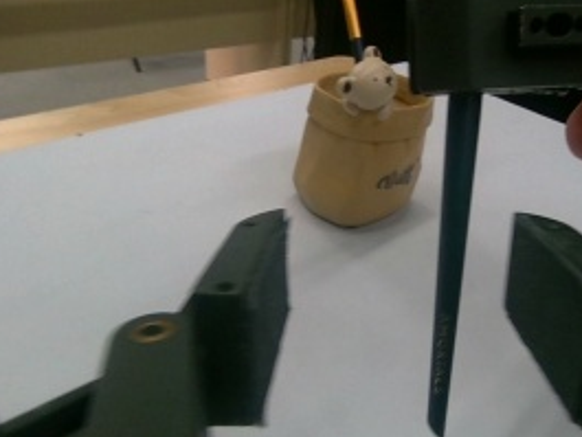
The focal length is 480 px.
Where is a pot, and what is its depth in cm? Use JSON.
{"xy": [363, 159], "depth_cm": 27.2}
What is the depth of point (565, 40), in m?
0.096
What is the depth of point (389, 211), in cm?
30.4
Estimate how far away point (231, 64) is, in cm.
202.4
